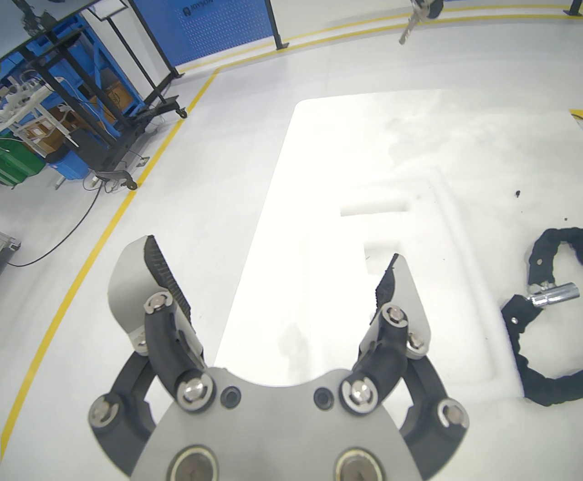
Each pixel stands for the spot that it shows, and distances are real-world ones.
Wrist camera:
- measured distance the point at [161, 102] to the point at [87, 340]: 2.57 m.
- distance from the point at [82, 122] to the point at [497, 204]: 2.90 m.
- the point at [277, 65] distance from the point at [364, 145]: 2.48 m.
